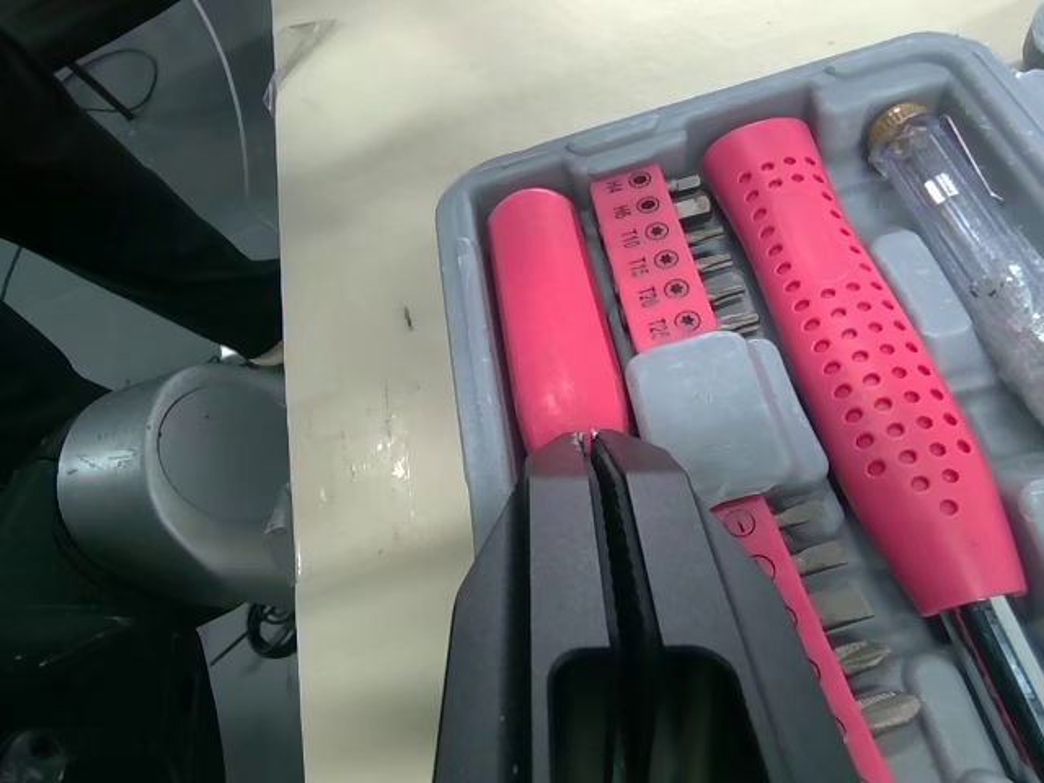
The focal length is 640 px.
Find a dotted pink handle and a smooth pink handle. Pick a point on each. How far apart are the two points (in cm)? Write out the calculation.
Dotted pink handle: pixel (849, 325), depth ≈ 11.3 cm
Smooth pink handle: pixel (553, 309), depth ≈ 12.4 cm
Difference across the image ≈ 5.2 cm
Depth difference = 12.4 - 11.3 = 1.1 cm
Total distance = √(difference across the image² + depth difference²) = √(5.2² + 1.1²) = 5.3 cm
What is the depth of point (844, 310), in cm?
11.5
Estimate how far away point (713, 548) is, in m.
0.07
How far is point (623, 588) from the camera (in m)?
0.07
